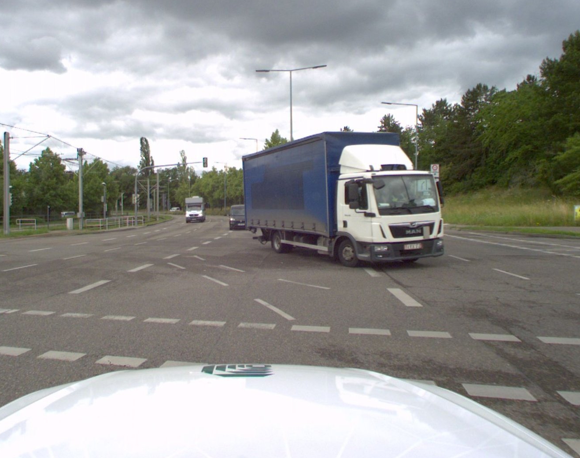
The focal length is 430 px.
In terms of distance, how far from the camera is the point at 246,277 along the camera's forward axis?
9893mm

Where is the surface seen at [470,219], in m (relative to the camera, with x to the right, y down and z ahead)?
(12.00, -0.70, 31.39)

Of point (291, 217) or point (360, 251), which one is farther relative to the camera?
point (291, 217)

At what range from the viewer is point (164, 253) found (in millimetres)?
15946

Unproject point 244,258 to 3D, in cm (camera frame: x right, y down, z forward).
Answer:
(-157, 93, 1375)

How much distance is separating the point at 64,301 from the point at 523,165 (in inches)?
2193

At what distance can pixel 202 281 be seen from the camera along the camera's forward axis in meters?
9.32

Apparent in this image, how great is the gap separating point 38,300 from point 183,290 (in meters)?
2.60

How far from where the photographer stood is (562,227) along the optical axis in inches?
984

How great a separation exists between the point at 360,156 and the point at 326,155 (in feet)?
3.33

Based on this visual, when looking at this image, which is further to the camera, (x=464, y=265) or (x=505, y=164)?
(x=505, y=164)

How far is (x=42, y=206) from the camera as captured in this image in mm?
55978

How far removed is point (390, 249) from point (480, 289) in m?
3.36

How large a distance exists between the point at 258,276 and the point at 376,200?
470 cm

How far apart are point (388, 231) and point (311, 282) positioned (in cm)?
299

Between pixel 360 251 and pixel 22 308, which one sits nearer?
pixel 22 308

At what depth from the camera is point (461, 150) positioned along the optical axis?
57.5 m

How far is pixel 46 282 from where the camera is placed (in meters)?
9.11

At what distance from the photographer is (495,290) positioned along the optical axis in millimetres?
8318

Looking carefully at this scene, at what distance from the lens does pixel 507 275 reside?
10117 mm

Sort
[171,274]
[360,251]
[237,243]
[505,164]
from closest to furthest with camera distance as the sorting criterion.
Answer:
[171,274] → [360,251] → [237,243] → [505,164]

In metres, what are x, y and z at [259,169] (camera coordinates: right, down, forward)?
(-1.26, -2.20, 15.86)

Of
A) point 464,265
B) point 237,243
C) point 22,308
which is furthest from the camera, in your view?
point 237,243
